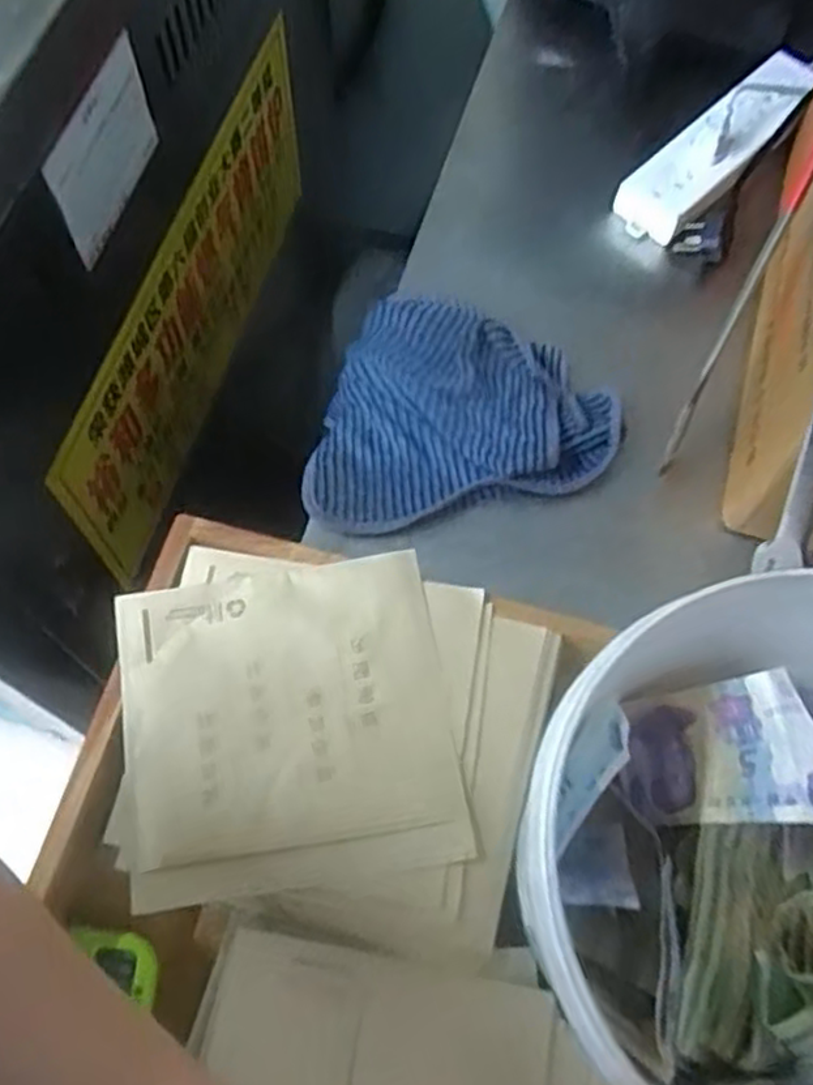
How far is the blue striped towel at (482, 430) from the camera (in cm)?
59.8
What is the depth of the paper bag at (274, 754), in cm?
46.4
